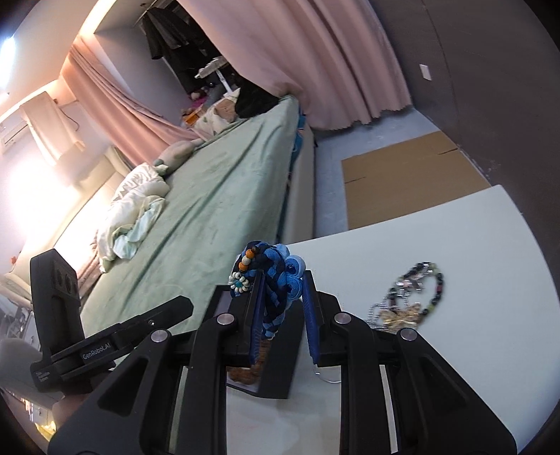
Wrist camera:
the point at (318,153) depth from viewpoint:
58.8 in
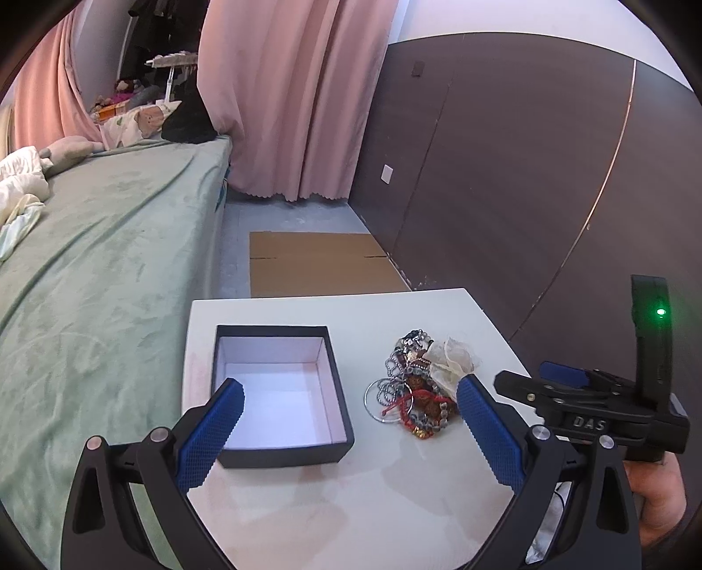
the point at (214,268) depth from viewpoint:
28.0 in
